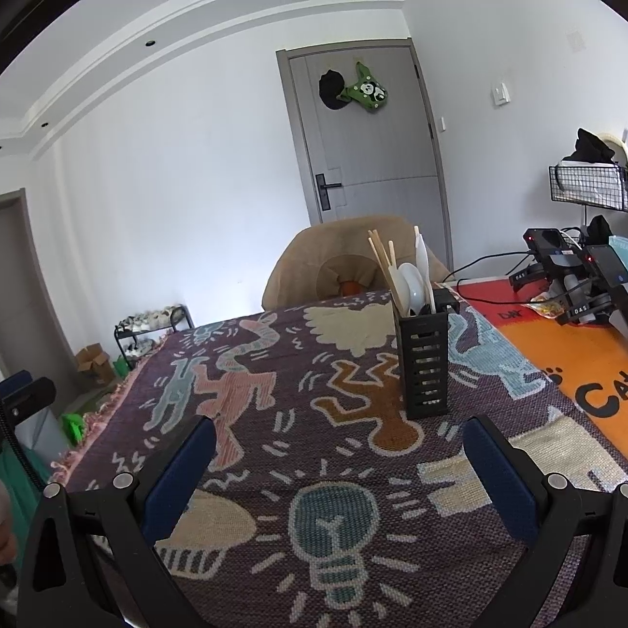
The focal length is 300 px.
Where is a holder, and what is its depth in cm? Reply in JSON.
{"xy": [423, 336], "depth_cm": 26.5}
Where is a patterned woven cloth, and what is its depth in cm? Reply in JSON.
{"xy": [329, 508], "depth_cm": 22.6}
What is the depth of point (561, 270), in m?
0.407
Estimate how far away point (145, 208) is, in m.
1.618
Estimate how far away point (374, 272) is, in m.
0.830
